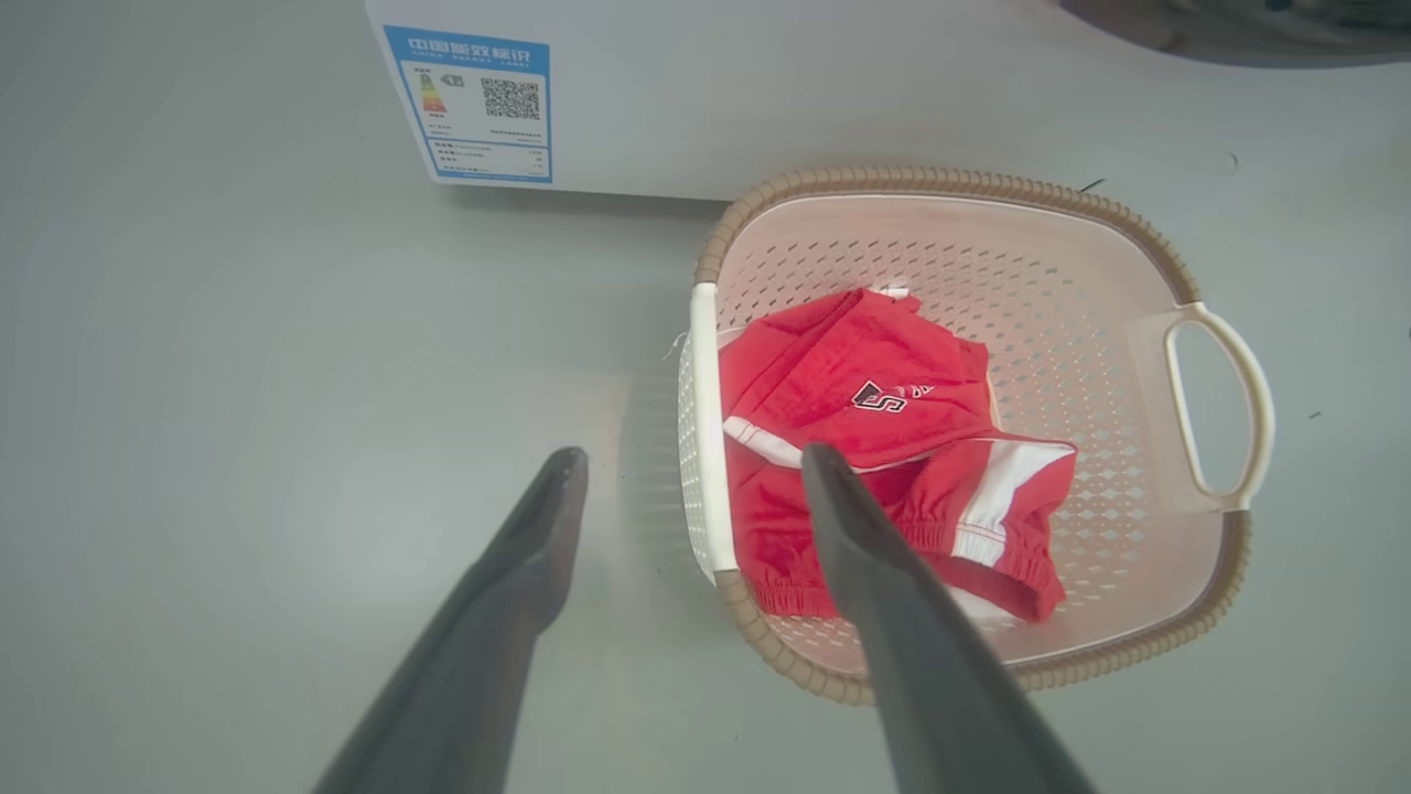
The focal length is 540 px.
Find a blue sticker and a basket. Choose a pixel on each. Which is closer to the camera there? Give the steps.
Blue sticker: pixel (472, 75), depth ≈ 25.2 cm
Basket: pixel (1036, 268), depth ≈ 34.5 cm
Compare the depths: 25.2 < 34.5
Closer: blue sticker
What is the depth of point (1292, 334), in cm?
55.0
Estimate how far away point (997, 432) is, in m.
0.31
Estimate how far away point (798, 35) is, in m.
0.24
